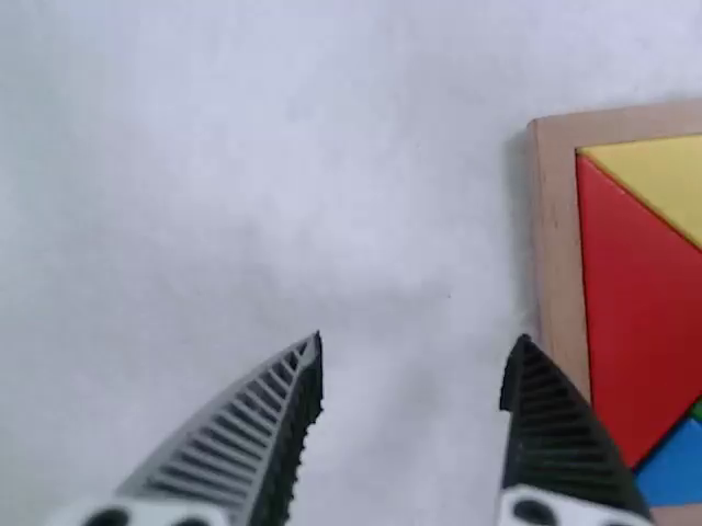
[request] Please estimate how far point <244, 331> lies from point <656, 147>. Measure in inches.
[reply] 4.8 in
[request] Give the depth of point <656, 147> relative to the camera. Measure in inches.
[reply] 5.1 in
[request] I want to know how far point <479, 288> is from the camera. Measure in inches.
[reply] 5.6 in
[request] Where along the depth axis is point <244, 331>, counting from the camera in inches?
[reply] 5.9 in
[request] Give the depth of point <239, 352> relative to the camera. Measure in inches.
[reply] 5.9 in
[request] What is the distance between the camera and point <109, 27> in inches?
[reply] 5.6 in
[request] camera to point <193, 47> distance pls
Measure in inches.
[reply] 5.5 in
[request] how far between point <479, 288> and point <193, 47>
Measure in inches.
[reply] 4.2 in
